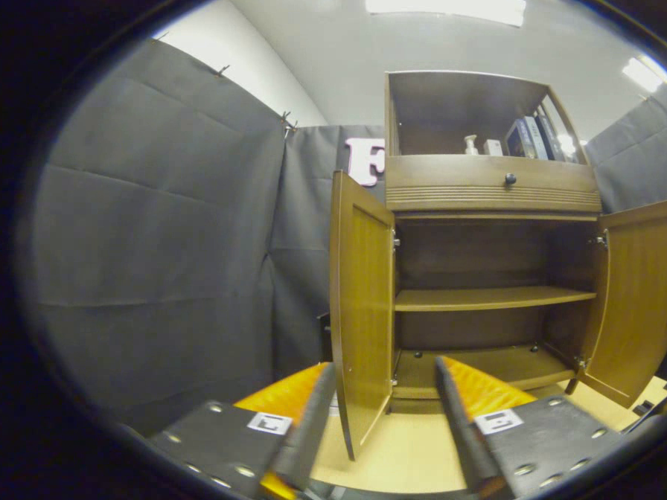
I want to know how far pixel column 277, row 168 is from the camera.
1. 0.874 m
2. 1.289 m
2

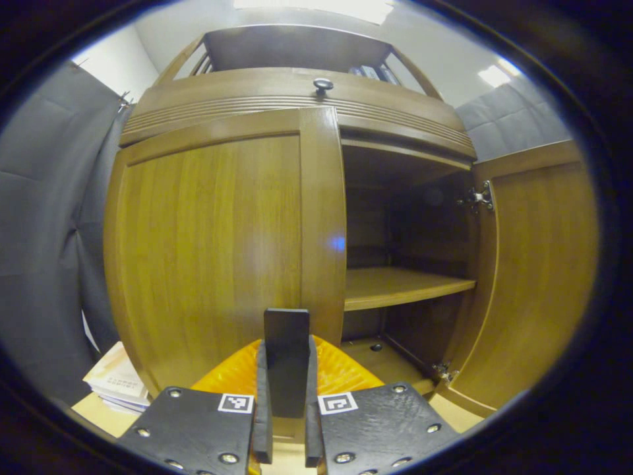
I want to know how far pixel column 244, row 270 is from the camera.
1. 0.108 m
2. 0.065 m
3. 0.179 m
3

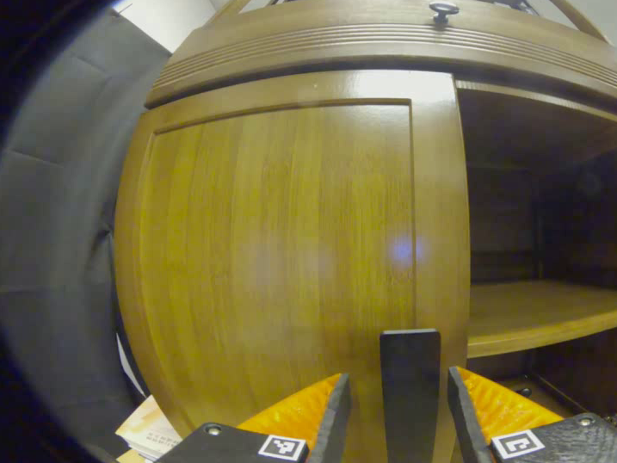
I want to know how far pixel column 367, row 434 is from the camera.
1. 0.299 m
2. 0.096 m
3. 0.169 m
3

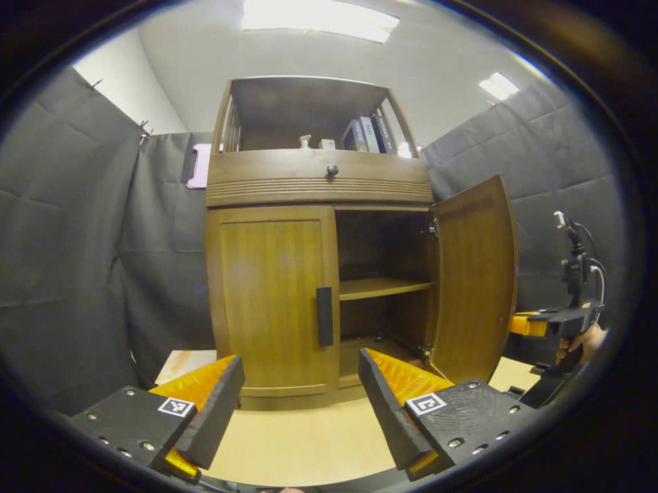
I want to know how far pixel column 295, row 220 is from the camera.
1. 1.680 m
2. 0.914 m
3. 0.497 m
3

